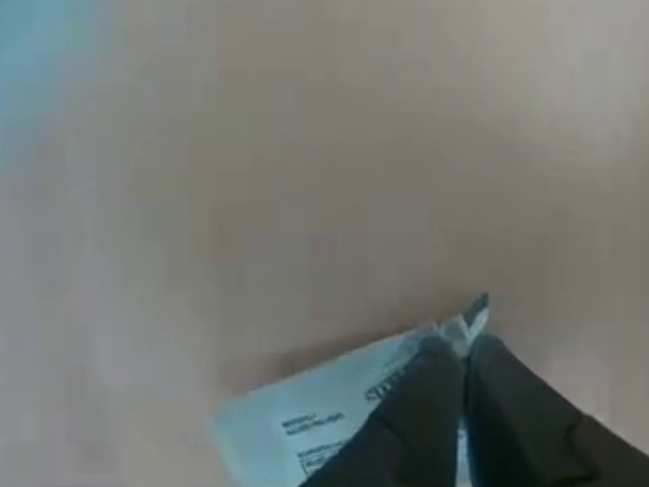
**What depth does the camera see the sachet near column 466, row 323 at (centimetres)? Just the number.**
10.4

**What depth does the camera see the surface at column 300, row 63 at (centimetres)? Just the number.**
9.2

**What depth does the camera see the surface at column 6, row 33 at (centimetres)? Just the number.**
9.5

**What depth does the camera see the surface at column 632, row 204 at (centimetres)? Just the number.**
9.4

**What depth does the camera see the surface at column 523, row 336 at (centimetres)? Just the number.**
10.5

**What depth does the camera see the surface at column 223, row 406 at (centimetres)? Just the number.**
11.5

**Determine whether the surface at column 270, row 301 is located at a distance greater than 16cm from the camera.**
no

